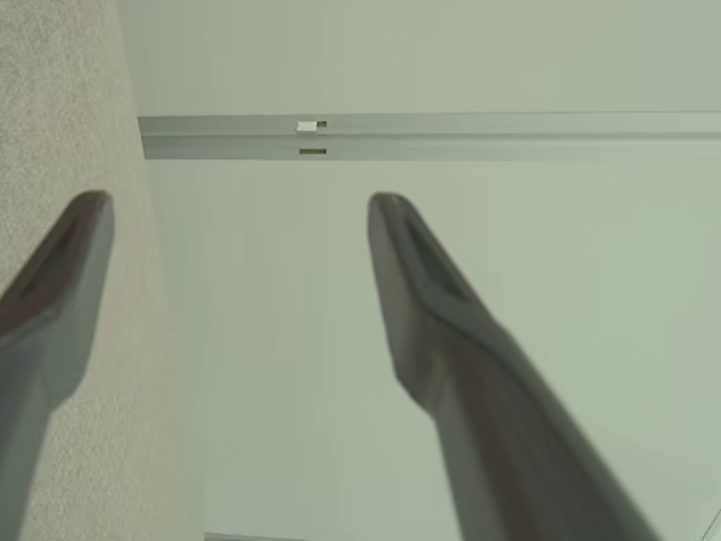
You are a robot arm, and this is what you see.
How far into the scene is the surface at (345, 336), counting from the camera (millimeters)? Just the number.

1050

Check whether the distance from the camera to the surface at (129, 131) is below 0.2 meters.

no

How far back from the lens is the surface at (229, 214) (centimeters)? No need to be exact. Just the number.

88

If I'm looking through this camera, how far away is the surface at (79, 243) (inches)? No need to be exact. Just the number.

3

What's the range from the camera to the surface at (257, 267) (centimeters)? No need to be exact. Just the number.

95

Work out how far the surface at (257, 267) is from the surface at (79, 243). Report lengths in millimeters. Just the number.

873

